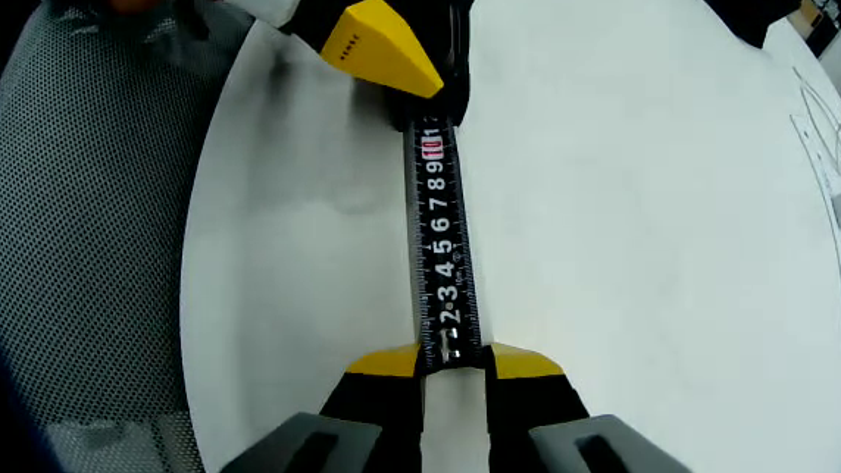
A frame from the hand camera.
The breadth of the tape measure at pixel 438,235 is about 25 millimetres.
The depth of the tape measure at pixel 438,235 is 132 millimetres.
